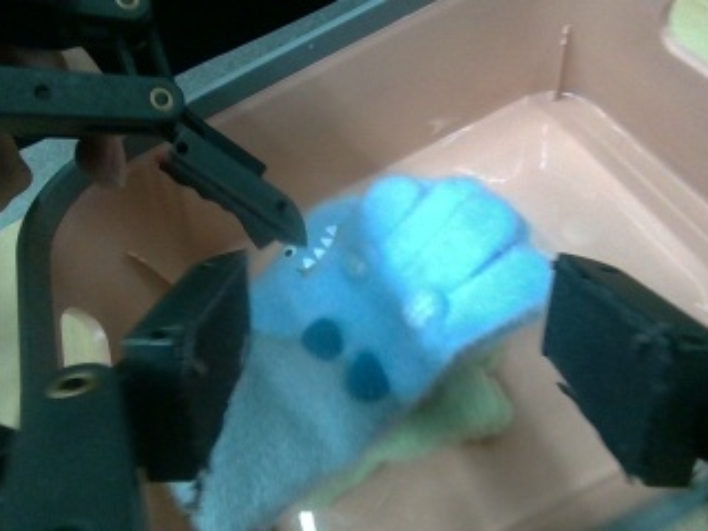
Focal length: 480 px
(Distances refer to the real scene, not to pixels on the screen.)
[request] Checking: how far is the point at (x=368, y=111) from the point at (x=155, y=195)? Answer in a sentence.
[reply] My estimate is 10.5 cm.
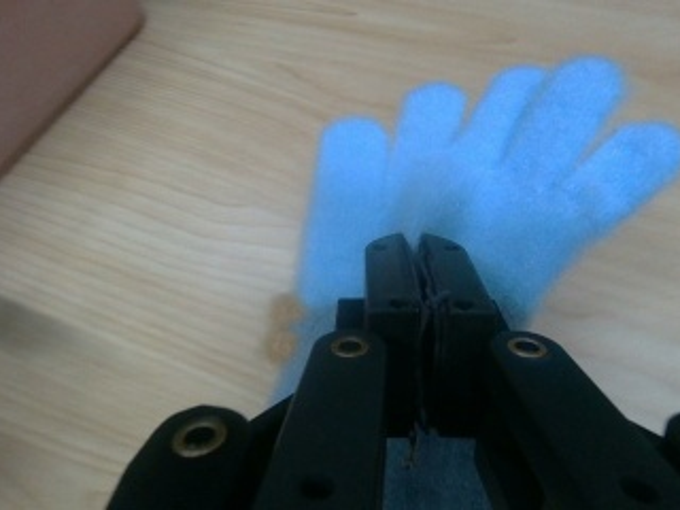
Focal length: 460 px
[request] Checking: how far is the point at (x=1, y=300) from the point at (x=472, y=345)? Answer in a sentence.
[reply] My estimate is 22.2 cm.
